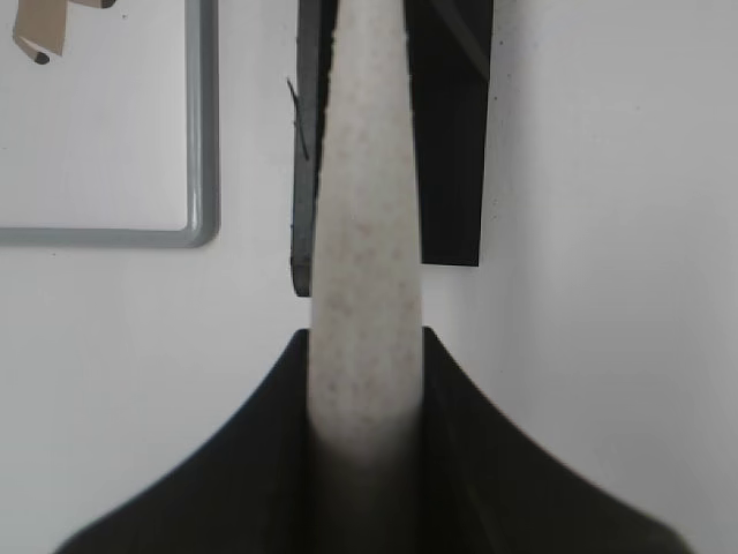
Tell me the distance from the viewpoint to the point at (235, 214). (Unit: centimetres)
Approximately 25.0 centimetres.
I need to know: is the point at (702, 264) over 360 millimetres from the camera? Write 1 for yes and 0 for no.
0
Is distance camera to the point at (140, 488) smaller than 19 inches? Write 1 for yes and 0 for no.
1
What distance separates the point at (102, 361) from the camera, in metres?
Approximately 0.262 metres.
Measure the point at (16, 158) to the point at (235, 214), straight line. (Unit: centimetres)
Approximately 10.1 centimetres.
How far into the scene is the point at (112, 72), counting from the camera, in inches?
Approximately 9.6 inches.
